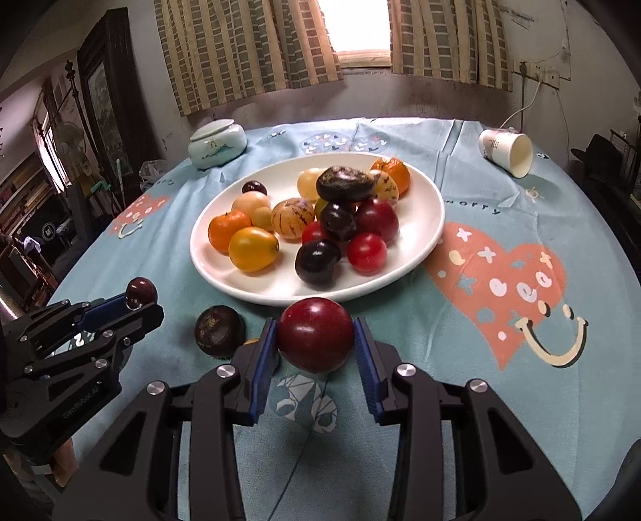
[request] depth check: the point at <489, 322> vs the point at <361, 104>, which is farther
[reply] the point at <361, 104>
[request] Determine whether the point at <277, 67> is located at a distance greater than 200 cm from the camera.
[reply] nope
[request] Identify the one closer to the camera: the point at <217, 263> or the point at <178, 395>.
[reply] the point at <178, 395>
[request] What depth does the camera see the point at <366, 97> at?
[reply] about 84.6 cm
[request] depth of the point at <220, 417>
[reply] about 5.3 cm
